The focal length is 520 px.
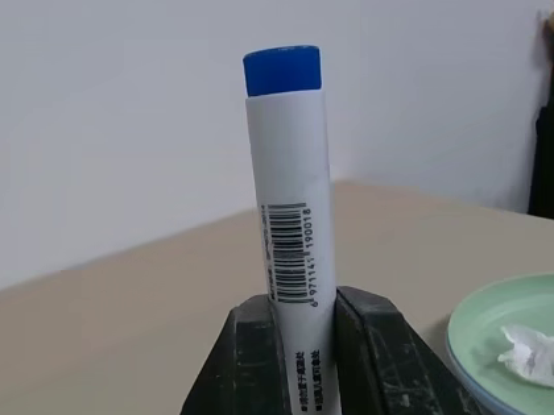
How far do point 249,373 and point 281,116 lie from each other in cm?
4.1

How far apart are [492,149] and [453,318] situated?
2.260ft

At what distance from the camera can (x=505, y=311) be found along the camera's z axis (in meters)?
0.389

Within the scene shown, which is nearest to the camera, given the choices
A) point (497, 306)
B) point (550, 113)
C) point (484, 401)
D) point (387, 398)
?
point (387, 398)

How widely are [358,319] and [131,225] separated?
1.854 ft

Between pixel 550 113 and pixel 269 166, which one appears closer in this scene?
pixel 269 166

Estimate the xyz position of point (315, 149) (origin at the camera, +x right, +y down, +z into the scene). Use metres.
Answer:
(0.006, -0.010, 0.089)

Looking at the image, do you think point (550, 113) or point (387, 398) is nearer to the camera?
point (387, 398)

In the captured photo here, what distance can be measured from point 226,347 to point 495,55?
970 mm

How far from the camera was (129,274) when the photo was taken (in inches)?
20.11

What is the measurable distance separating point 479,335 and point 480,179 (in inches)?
26.32

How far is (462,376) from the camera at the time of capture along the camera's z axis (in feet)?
1.033

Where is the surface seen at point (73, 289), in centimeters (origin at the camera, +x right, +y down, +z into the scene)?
(-19.6, 7.9, 48.4)

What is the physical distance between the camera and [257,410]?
0.203ft

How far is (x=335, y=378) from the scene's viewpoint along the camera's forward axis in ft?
0.307

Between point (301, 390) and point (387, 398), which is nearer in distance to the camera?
point (387, 398)

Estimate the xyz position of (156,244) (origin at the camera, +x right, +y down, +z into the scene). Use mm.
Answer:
(-137, 42, 585)

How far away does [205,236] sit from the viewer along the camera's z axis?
603 millimetres

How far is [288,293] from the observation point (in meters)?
0.090

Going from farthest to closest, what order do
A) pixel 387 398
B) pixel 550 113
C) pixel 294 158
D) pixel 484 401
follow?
pixel 550 113 → pixel 484 401 → pixel 294 158 → pixel 387 398

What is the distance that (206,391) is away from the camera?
0.219 feet

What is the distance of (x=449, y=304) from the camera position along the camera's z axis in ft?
1.390

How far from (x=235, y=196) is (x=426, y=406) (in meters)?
0.638
